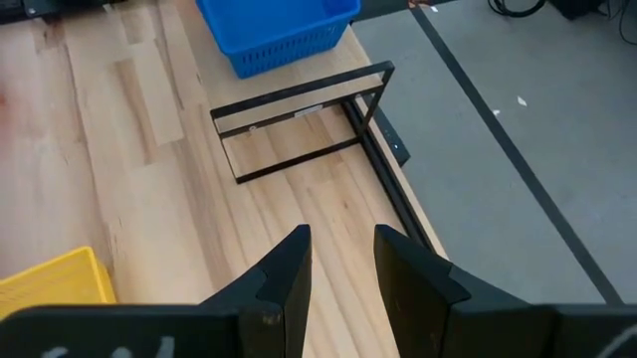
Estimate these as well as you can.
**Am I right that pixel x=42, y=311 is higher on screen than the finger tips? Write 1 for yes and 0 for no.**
0

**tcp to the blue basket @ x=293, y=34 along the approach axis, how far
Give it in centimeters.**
26.0

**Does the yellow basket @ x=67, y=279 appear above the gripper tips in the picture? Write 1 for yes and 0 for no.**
0

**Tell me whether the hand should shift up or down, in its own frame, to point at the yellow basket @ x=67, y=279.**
down

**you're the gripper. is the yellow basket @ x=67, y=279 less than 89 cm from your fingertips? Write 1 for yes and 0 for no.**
1

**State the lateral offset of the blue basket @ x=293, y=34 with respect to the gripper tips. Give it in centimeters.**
3.3 left

